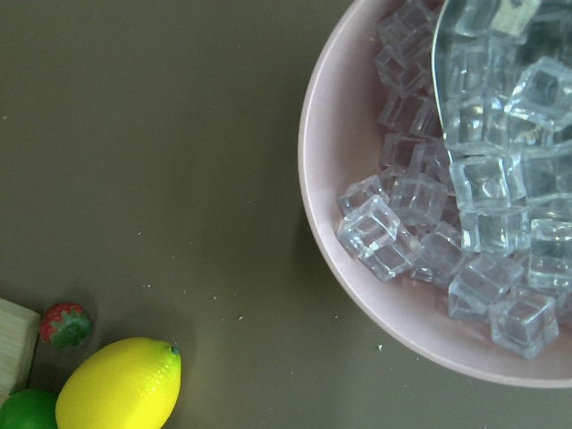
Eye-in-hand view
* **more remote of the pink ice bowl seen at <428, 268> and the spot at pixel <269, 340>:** spot at pixel <269, 340>
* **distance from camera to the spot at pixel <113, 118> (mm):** 311
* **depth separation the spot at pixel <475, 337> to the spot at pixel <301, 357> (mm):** 84
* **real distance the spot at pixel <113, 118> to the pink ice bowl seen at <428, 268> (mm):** 246
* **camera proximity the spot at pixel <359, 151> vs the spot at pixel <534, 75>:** spot at pixel <534, 75>
